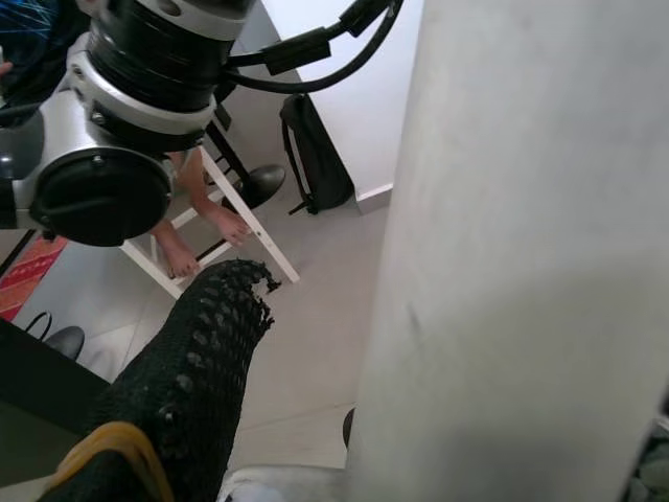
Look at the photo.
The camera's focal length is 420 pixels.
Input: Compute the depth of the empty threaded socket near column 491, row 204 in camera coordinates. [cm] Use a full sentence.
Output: I can't find the empty threaded socket in this picture.
Input: Tell me how far into the scene the leg near column 522, row 261 sits, measured from the camera. [cm] Use a full sentence.
Output: The leg near column 522, row 261 sits 6.6 cm from the camera.
Input: Find the depth of pixel column 471, row 155. [cm] Use a full sentence.
Output: In this image, the depth of pixel column 471, row 155 is roughly 6.7 cm.
Input: Please report the distance between the lens and pixel column 593, row 159. [cm] Tell me briefly.
Output: Pixel column 593, row 159 is at a depth of 6.2 cm.
